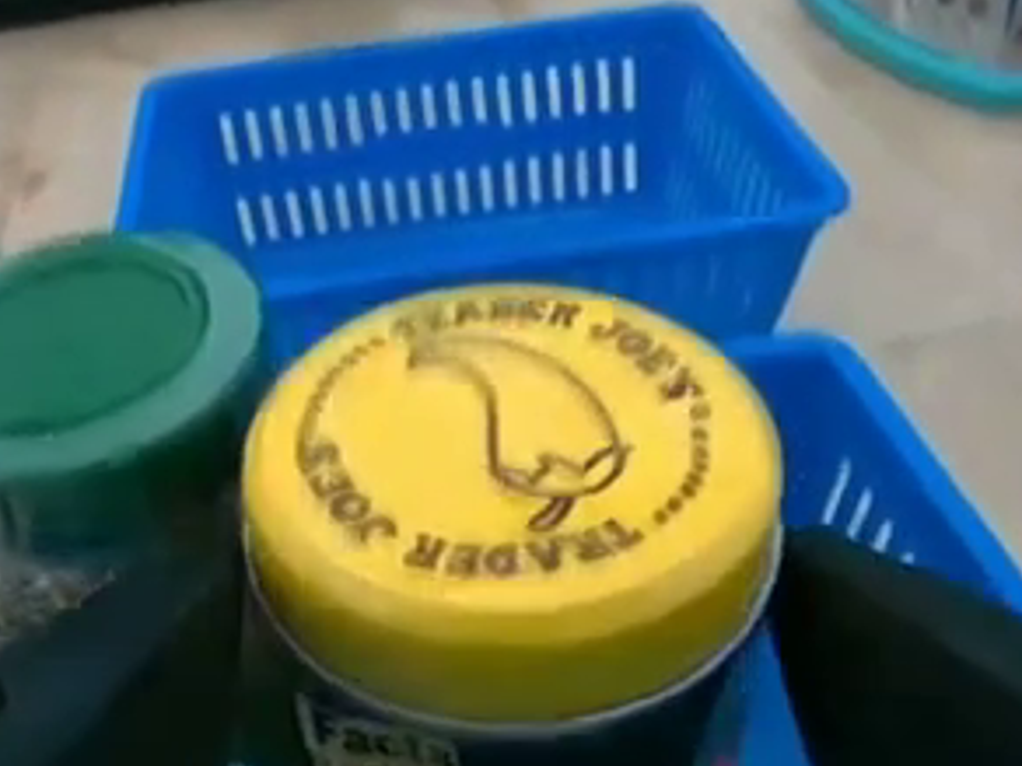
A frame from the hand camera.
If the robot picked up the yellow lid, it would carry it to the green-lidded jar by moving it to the left in the frame.
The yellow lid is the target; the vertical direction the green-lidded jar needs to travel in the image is down.
